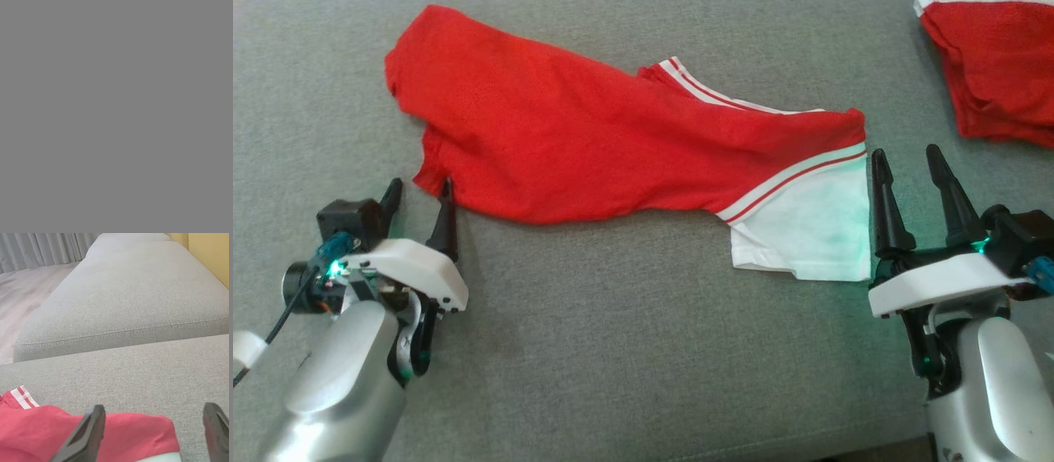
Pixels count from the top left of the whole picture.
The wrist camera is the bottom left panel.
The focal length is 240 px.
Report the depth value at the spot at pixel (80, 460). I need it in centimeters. About 7.8 cm.
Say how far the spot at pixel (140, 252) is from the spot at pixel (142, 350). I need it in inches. Looks like 34.3 in.
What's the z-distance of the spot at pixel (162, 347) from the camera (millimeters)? The depth is 362 mm.
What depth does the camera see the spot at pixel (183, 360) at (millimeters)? 310 mm, roughly.
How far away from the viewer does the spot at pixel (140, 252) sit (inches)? Roughly 44.6 in.
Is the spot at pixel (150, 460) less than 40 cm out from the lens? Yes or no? yes
